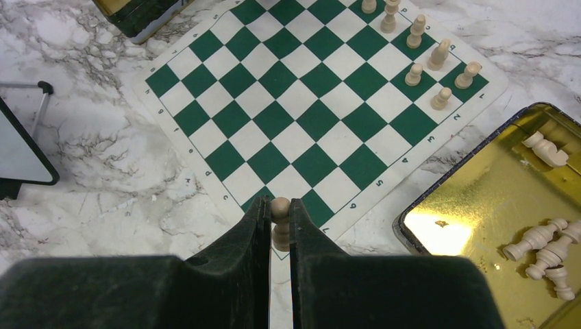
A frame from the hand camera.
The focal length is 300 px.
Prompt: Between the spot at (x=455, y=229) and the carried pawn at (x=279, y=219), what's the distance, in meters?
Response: 0.23 meters

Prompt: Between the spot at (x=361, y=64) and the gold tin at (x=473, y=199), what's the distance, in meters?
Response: 0.19 meters

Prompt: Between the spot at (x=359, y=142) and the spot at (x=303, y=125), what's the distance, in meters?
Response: 0.07 meters

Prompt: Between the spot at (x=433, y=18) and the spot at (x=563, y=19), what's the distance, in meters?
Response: 0.13 meters

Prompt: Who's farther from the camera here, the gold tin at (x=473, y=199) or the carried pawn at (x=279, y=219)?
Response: the gold tin

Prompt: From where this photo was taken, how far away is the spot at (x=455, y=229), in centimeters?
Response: 29 centimeters

